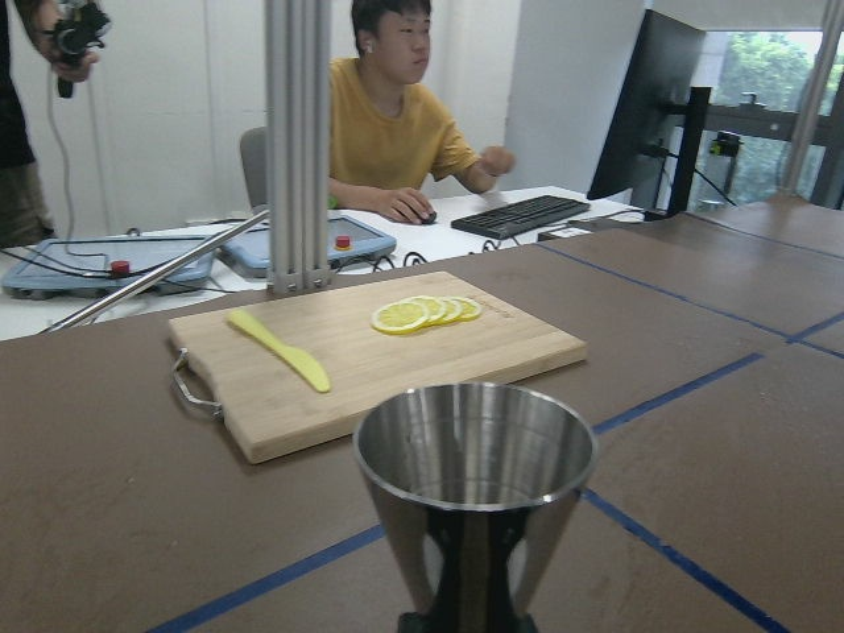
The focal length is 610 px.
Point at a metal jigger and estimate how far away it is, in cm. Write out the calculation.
Location: (476, 513)
Edges: (376, 508), (572, 508)
Apparent size = 572 - 376 = 196 px
Actual size: about 5.7 cm
Depth = focal length * actual size / apparent size = 610 * 5.7 / 196 = 17.7 cm
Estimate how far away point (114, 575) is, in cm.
33.6
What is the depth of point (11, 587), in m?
0.326
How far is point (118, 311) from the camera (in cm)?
80.7
